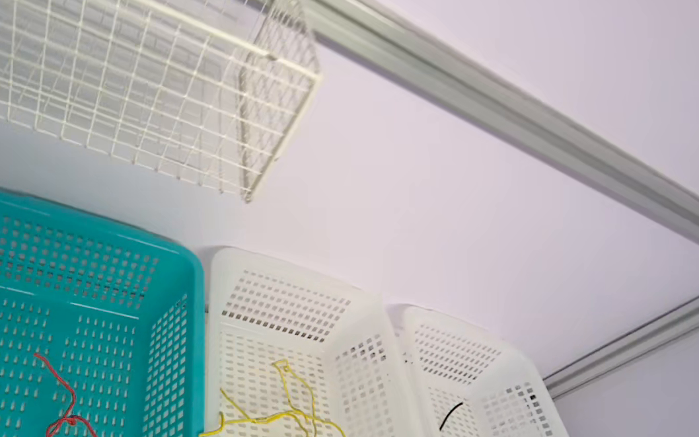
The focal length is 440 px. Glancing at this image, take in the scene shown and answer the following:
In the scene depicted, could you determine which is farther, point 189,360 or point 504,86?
point 504,86

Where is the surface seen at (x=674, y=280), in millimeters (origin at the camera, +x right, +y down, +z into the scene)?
(444, 89, 776)

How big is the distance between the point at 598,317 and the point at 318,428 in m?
0.493

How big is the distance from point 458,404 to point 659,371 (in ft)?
1.096

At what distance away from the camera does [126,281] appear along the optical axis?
467 mm

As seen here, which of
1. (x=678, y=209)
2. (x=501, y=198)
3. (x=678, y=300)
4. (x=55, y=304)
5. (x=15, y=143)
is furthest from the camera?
(x=678, y=300)

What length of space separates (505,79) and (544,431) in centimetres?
49.8

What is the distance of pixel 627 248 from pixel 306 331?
0.429m

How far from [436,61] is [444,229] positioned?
0.228 meters

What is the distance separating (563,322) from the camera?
0.804 meters

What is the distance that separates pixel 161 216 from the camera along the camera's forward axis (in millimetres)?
474

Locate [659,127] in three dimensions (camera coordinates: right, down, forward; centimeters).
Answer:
(29.6, -8.1, 55.5)

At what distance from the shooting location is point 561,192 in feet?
1.946

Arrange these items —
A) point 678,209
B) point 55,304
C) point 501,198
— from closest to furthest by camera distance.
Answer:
point 55,304 < point 501,198 < point 678,209

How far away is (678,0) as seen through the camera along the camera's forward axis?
45.9cm

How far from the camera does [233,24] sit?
1.157 ft

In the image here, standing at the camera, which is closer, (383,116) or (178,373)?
(178,373)

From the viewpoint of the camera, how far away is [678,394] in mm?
817

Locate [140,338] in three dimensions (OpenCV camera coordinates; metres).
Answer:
(-0.248, 0.132, 0.481)

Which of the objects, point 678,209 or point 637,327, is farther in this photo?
point 637,327

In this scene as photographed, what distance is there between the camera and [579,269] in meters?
0.709

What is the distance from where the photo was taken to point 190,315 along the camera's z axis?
1.441 ft

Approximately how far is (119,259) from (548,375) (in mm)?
818
